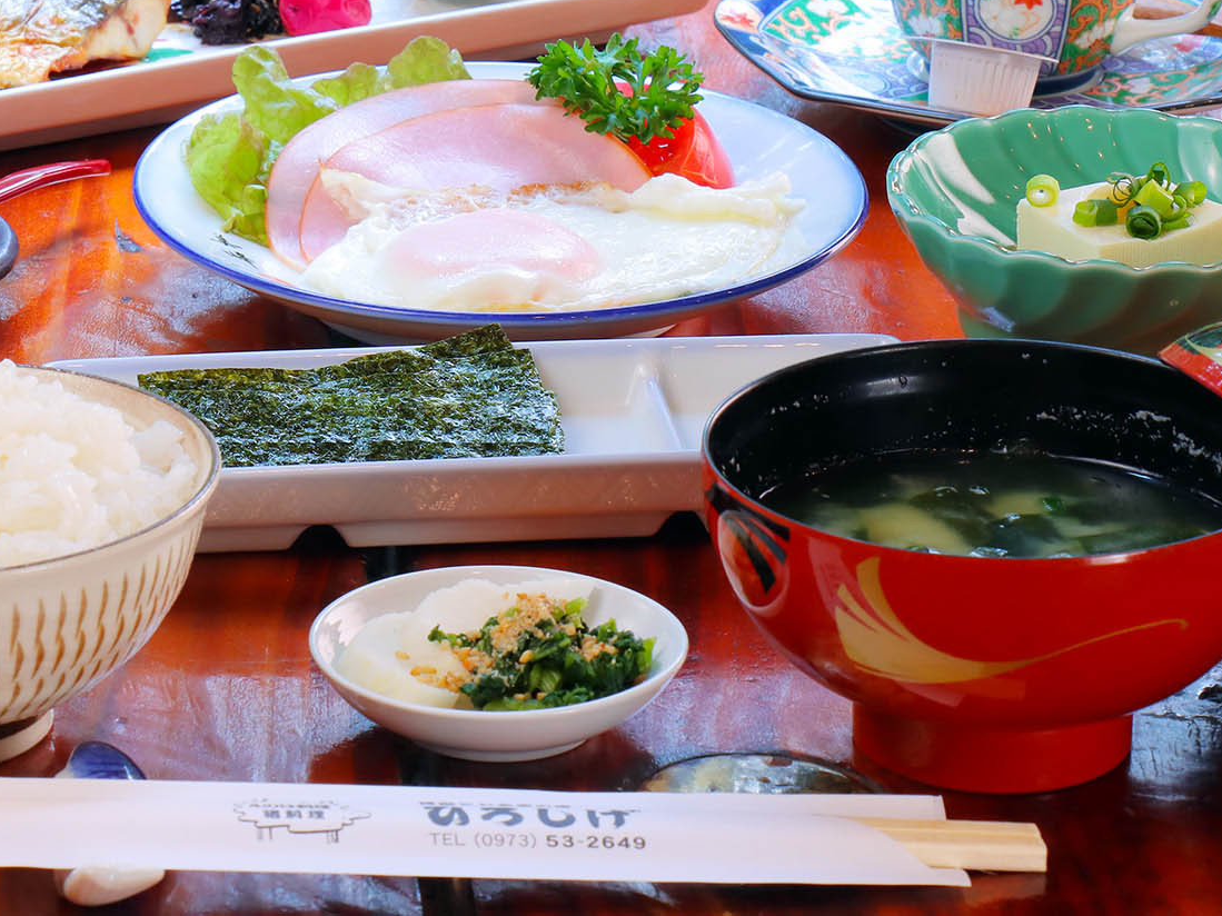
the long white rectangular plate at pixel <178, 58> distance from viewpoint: 90 cm
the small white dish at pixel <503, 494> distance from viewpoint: 60 cm
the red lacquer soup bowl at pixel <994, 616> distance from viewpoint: 49 cm
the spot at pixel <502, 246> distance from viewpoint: 74 cm
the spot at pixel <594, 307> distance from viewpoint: 70 cm
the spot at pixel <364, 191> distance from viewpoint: 77 cm
